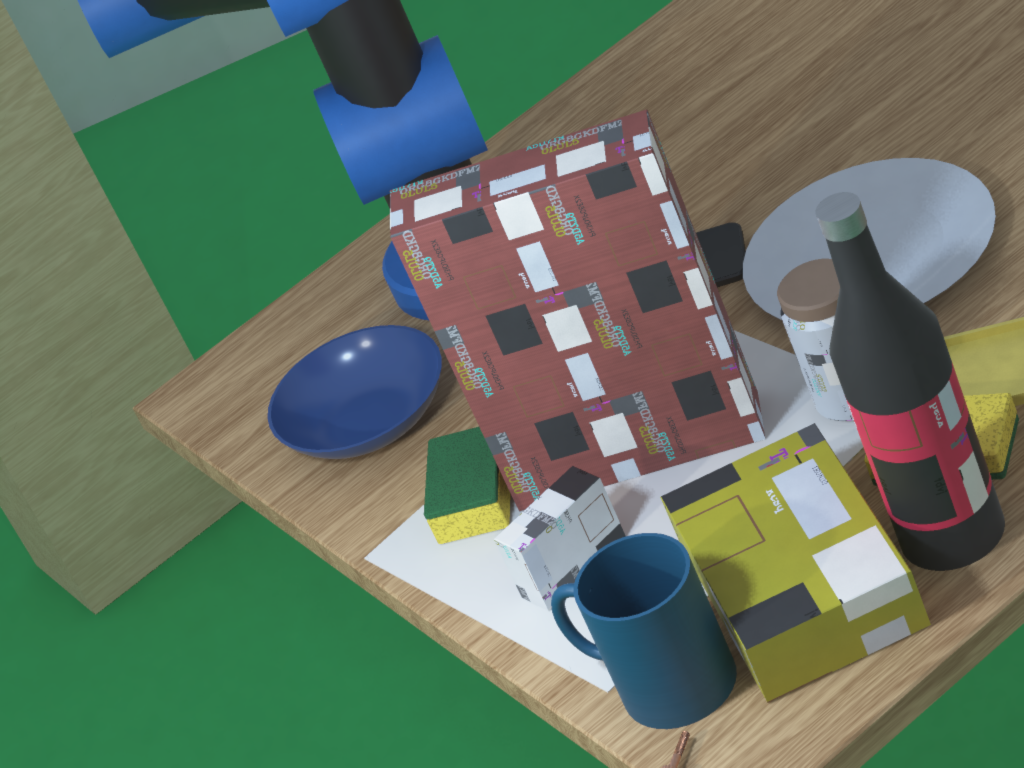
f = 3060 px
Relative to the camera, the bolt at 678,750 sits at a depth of 7 ft.
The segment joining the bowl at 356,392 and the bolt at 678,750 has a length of 2 ft.
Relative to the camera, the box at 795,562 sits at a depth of 7 ft.
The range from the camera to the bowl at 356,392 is 8 ft.
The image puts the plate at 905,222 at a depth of 8 ft.
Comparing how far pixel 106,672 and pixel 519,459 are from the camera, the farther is pixel 106,672.
